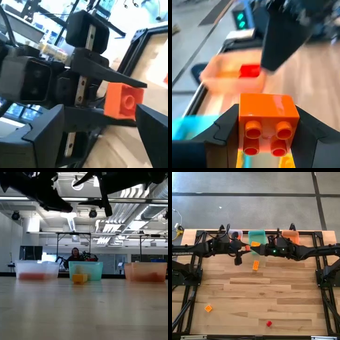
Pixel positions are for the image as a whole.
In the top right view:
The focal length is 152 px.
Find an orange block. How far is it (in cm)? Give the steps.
Pixel: (265, 122)
Edges: (238, 123), (296, 126)
Apparent size = sqrt((296 - 238)^2 + (126 - 123)^2) = 58 px
Physical size: about 3.1 cm
Depth = focal length * physical size / apparent size = 152 * 3.1 / 58 = 8.1 cm
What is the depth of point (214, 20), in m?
3.878
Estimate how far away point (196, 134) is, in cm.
38.1
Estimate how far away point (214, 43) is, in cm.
291.1
